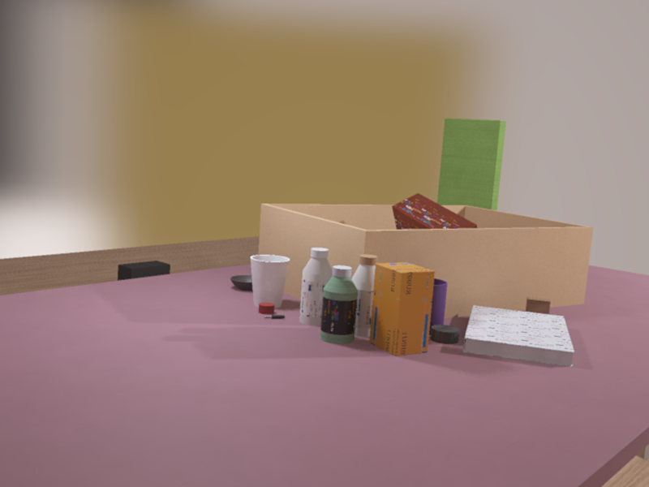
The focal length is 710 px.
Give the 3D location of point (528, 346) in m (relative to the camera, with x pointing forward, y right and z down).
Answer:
(1.115, 0.319, 0.160)

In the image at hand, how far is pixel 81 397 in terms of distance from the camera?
85.1 cm

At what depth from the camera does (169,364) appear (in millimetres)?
987

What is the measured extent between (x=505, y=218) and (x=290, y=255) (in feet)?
1.951

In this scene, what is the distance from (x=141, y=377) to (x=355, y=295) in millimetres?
368

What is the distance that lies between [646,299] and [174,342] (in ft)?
3.749

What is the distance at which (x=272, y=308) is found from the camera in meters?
1.296

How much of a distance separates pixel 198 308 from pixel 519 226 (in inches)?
32.26

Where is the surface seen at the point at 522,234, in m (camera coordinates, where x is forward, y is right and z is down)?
(1.429, 0.395, -0.019)

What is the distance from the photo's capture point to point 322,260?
123.5 centimetres

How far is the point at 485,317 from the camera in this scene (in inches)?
50.43

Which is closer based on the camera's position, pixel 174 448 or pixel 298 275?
pixel 174 448

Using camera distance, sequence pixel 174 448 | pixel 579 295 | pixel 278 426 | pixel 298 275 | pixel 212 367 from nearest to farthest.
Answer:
pixel 174 448 → pixel 278 426 → pixel 212 367 → pixel 298 275 → pixel 579 295

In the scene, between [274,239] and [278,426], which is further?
[274,239]

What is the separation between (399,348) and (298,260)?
0.388 metres

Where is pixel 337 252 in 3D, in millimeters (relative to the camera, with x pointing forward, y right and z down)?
(1305, 23, 17)

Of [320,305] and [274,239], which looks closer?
[320,305]

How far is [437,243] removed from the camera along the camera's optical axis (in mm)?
1316

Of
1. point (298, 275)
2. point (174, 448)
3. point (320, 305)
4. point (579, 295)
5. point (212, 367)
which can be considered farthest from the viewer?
point (579, 295)

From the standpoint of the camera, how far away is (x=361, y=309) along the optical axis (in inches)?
46.61

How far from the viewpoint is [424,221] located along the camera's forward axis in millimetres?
1532

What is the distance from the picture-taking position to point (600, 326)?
4.503 feet

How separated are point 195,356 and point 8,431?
32.0cm
